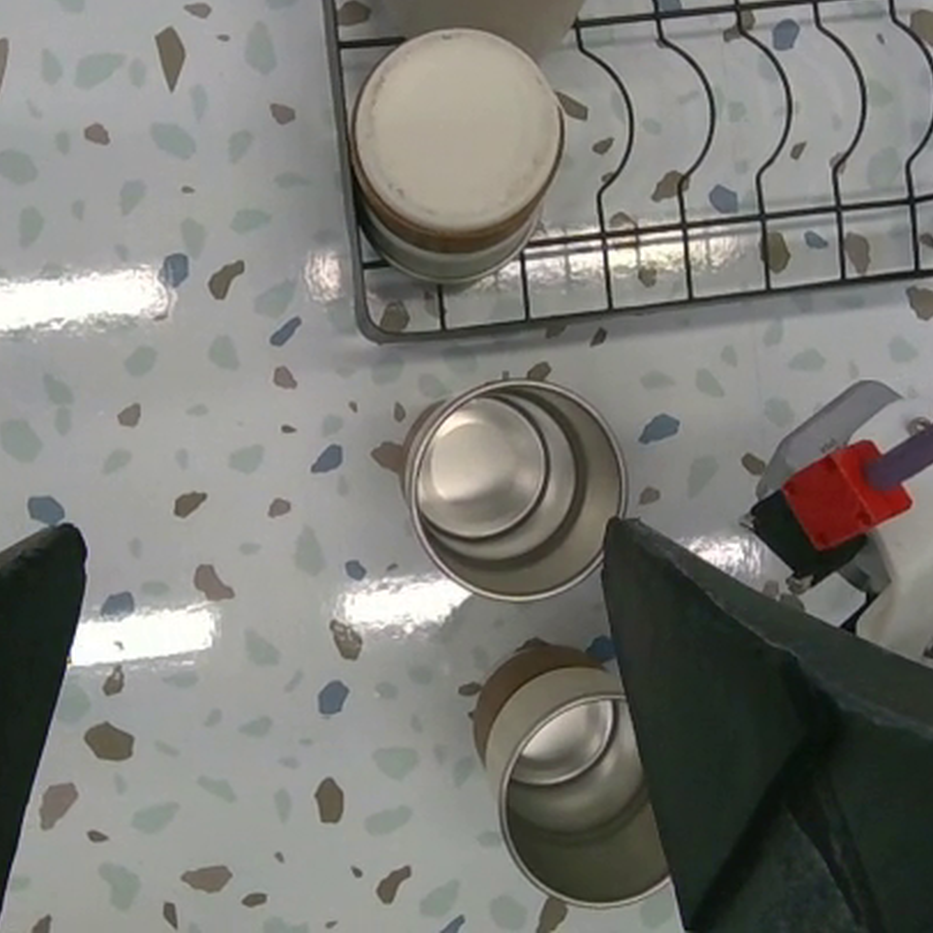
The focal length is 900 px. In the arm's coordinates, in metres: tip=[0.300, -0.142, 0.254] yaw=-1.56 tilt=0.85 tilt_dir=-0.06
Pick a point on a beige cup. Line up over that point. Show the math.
Beige cup: pixel (535, 772)
Where the gripper would land: (324, 449)
Offset right in the picture ≈ 0.092 m
Offset up in the picture ≈ -0.143 m
Picture right, in the arm's axes = (cos(yaw), sin(yaw)) = (cos(-1.56), sin(-1.56)) = (0.011, -1.000)
Picture up, in the arm's axes = (-sin(yaw), cos(yaw)) = (1.000, 0.011)
Move = offset right · picture right + offset up · picture up = 0.092 · (0.011, -1.000) + (-0.143) · (1.000, 0.011) = (-0.142, -0.094) m
New position = tip + move = (0.300, -0.142) + (-0.142, -0.094) = (0.158, -0.236) m
Length of the move = √((-0.142)² + (-0.094)²) = 0.170 m
Lined up to begin with (within 0.02 m)? 0.170 ≥ 0.02, so no
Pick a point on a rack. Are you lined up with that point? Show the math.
Rack: pixel (812, 81)
Where the gripper would land: (324, 449)
Offset right in the picture ≈ 0.220 m
Offset up in the picture ≈ 0.167 m
Picture right, in the arm's axes = (cos(yaw), sin(yaw)) = (cos(-1.56), sin(-1.56)) = (0.011, -1.000)
Picture up, in the arm's axes = (-sin(yaw), cos(yaw)) = (1.000, 0.011)
Move = offset right · picture right + offset up · picture up = 0.220 · (0.011, -1.000) + 0.167 · (1.000, 0.011) = (0.169, -0.218) m
New position = tip + move = (0.300, -0.142) + (0.169, -0.218) = (0.469, -0.360) m
Length of the move = √(0.169² + (-0.218)²) = 0.276 m
Lined up (within 0.02 m)? 0.276 ≥ 0.02, so no
